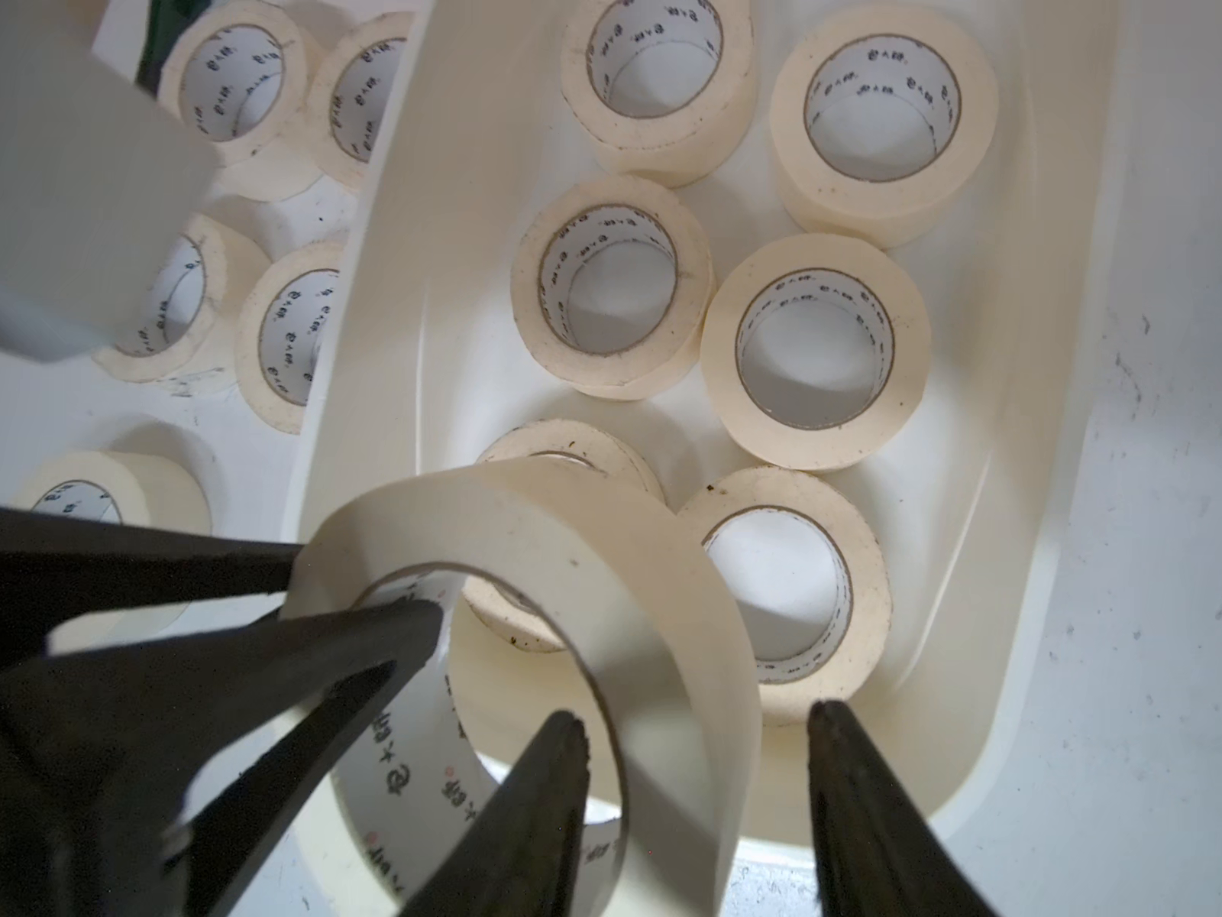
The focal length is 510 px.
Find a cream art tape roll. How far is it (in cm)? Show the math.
Pixel: (878, 52)
Edge pixels: (772, 97), (988, 146)
Apparent size = sqrt((988 - 772)^2 + (146 - 97)^2) = 221 px
Real size ≈ 11.8 cm
Distance = focal length * real size / apparent size = 510 * 11.8 / 221 = 27.2 cm
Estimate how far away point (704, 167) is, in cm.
31.8
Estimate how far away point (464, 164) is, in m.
0.304
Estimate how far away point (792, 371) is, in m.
0.306
